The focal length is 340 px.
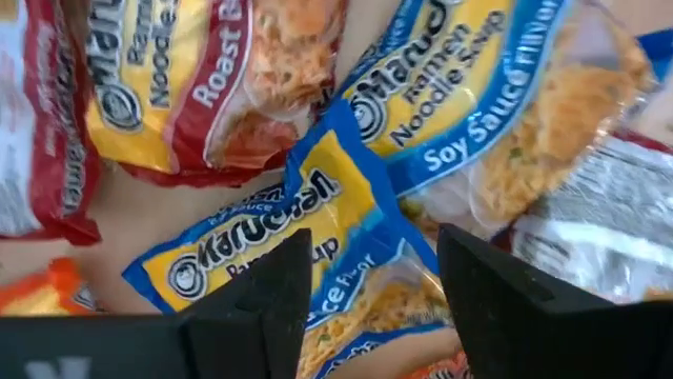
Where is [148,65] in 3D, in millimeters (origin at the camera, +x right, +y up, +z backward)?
(-72, 48, -132)

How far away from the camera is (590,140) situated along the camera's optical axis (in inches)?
5.58

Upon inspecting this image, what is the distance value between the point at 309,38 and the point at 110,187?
0.398 feet

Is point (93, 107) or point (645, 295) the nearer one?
point (93, 107)

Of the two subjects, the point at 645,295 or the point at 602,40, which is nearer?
the point at 602,40

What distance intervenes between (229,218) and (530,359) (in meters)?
0.12

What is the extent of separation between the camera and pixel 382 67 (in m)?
0.14

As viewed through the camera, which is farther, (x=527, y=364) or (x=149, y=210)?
(x=149, y=210)

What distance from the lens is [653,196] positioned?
174 millimetres

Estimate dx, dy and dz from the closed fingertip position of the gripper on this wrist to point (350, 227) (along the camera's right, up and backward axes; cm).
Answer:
(-0.4, 0.3, -2.2)

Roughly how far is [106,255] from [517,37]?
215 millimetres

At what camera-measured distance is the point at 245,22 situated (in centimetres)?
13.5

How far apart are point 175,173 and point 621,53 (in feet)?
0.62

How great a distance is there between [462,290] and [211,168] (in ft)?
0.36

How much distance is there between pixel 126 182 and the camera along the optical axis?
16.9cm

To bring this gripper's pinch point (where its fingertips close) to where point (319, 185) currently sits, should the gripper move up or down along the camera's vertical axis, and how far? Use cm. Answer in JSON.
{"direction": "up", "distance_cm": 2.0}

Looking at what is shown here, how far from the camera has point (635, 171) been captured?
173mm

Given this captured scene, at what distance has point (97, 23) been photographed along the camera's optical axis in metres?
0.13

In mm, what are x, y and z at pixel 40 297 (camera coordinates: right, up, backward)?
(-131, -48, -150)

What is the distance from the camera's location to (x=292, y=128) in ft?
0.49

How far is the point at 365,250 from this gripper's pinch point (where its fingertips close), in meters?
0.02

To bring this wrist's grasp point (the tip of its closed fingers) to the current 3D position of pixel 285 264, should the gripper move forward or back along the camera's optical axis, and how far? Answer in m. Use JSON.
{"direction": "back", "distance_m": 0.030}

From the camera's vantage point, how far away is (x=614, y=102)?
0.14 metres

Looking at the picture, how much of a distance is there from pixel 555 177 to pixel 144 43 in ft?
0.58

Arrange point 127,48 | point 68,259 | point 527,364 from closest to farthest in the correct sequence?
point 527,364, point 127,48, point 68,259

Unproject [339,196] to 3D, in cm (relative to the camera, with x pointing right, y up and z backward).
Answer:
(0.2, -0.3, -13.2)

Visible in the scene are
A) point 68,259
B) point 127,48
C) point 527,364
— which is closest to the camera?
point 527,364
